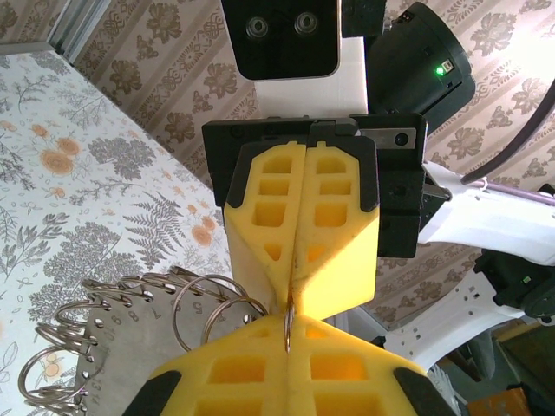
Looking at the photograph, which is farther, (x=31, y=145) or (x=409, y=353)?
(x=409, y=353)

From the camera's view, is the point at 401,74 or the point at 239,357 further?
the point at 401,74

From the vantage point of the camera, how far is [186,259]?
20.54 inches

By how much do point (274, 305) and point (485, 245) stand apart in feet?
1.012

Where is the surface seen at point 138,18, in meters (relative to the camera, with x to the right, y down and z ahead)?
(-0.264, -0.353, 0.621)

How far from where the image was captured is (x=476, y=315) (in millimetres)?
429

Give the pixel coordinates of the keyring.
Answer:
[130, 321]

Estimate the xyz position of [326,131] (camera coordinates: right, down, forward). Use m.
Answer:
(0.018, -0.031, 0.136)

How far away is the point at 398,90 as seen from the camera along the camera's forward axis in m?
0.200

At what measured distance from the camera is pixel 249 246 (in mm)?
100

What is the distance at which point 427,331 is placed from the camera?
19.15 inches

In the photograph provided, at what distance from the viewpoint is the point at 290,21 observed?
0.122 m

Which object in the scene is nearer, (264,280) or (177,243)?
(264,280)

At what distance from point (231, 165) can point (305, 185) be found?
0.184 feet

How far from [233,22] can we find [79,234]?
383mm

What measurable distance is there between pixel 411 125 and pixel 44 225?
0.410m

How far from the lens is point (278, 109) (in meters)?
0.159

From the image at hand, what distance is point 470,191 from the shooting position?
28.7 cm
